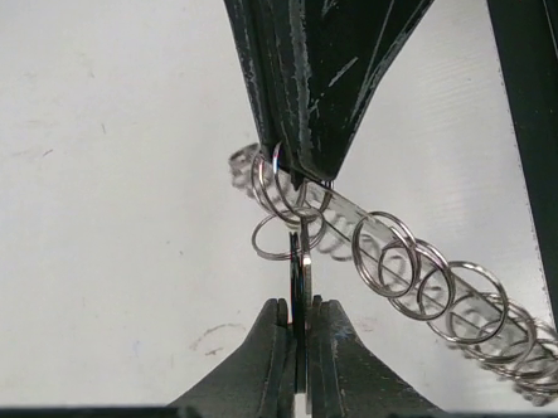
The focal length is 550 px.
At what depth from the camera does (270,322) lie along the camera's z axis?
12.2 centimetres

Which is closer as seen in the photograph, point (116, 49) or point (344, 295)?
point (344, 295)

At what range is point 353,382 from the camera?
0.277ft

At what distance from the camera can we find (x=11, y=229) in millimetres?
537

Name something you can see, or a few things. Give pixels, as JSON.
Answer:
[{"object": "keyring", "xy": [431, 292]}]

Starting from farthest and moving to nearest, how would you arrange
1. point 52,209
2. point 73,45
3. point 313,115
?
point 73,45, point 52,209, point 313,115

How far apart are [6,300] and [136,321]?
15.2cm

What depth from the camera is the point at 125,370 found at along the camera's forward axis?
431 millimetres

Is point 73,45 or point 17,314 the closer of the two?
point 17,314

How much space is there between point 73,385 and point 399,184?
307 mm

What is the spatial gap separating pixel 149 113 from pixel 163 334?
200 millimetres

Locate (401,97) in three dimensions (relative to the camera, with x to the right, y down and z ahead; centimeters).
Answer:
(9.0, -8.1, 40.0)

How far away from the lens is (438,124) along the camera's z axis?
381 mm

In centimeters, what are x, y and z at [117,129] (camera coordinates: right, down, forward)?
(-14.6, -7.2, 51.7)

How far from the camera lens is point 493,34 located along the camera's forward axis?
0.384 metres

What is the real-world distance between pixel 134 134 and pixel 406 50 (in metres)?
0.249

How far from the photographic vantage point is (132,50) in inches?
21.25

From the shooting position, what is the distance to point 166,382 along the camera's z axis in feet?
1.351
